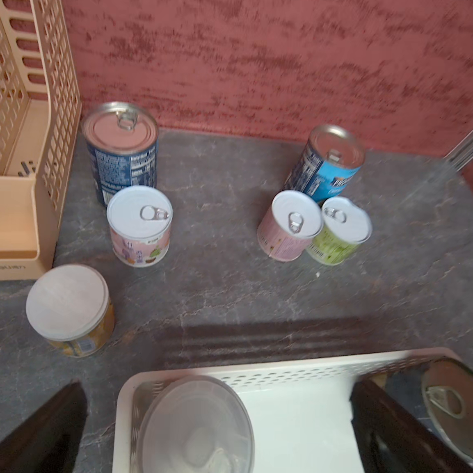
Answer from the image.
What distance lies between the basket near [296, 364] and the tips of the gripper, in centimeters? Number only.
18.7
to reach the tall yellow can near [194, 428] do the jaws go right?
no
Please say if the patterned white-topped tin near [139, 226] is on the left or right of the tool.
left
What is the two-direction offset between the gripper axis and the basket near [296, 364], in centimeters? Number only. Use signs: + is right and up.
7.3, -12.6
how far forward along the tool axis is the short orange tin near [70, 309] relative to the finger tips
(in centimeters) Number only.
12.8
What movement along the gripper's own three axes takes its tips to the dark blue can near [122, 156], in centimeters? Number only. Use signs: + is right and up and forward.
-10.5, 2.6, 24.9
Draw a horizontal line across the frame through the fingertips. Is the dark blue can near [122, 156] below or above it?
above
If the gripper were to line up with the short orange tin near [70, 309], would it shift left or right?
left
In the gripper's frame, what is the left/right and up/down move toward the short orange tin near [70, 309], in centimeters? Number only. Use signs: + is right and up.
-13.0, -7.4
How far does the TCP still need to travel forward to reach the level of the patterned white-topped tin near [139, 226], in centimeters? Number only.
22.8
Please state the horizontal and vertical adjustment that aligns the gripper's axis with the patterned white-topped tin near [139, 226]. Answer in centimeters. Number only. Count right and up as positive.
-9.0, -4.5
